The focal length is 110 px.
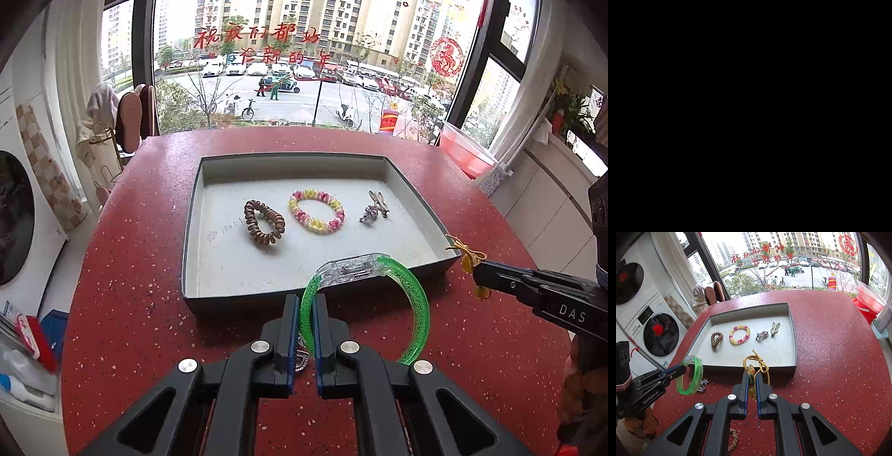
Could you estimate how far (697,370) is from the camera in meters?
0.146

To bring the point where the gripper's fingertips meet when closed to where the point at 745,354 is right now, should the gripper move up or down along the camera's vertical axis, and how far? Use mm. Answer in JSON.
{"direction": "up", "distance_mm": 24}

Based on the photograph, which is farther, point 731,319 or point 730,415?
point 731,319

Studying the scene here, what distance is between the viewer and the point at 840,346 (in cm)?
18.7

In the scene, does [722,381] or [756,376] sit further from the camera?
[722,381]

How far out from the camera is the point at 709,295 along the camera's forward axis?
0.852 metres

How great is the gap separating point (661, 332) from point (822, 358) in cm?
134.4

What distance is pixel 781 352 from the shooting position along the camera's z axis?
0.749 feet

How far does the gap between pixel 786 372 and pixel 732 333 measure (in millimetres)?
195

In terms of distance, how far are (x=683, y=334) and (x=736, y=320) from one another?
46.64 inches

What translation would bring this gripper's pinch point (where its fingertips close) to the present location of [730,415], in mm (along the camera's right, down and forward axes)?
(-16, 9, -66)

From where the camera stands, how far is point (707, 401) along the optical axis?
206mm

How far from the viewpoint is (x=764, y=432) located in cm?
14.1

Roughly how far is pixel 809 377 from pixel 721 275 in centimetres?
132.8

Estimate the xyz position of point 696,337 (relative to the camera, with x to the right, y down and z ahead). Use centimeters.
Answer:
(-18.0, -4.0, 31.6)

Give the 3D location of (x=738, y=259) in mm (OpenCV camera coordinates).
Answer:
(-134, -961, 819)

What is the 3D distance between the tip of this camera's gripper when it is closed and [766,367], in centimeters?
2.5

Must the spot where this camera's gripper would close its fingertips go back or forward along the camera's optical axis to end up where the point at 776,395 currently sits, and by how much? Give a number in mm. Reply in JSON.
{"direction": "back", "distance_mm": 53}

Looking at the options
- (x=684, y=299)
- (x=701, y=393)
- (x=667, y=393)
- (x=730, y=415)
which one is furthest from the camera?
(x=684, y=299)

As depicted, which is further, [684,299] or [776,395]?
[684,299]

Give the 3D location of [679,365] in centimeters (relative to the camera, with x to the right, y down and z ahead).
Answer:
(-13.8, 3.1, 17.0)

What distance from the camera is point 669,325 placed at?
96.5cm

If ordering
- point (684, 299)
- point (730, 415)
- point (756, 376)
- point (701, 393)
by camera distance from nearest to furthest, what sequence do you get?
point (730, 415)
point (756, 376)
point (701, 393)
point (684, 299)

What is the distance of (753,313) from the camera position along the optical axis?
1.085ft

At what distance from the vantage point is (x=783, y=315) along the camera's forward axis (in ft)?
0.984

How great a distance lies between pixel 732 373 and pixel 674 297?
1.530 meters

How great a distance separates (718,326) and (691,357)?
0.220 m
